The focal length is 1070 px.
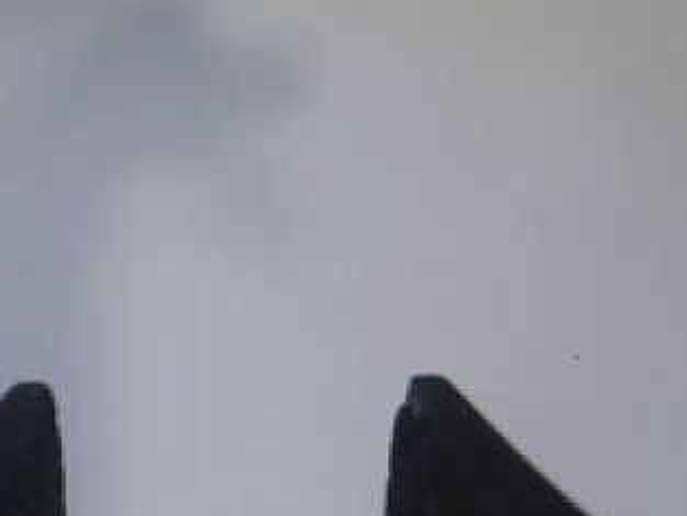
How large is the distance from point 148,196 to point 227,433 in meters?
0.095

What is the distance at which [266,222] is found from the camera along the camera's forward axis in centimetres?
42.0

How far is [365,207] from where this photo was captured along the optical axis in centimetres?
42.8

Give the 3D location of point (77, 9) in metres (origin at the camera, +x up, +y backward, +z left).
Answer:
(0.098, -0.414, 0.105)

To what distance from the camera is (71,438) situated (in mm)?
396

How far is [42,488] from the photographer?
0.104m

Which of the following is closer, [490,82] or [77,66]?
[77,66]

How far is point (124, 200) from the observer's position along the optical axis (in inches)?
16.12

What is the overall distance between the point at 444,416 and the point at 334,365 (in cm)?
31.1

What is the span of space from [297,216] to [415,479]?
1.040 ft

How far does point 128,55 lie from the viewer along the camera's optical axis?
41.6 cm

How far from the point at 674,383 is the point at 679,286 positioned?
3.8cm

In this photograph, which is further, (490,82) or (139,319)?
(490,82)

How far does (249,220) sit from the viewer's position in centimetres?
41.9

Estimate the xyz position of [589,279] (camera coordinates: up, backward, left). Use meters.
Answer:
(-0.008, -0.443, -0.097)

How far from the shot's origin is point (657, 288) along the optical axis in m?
0.448

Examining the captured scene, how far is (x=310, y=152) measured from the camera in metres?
0.427

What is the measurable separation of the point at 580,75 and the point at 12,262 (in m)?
0.241

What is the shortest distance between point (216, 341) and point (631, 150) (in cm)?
18.7

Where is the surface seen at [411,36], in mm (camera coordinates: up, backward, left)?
(91, -441, -28)
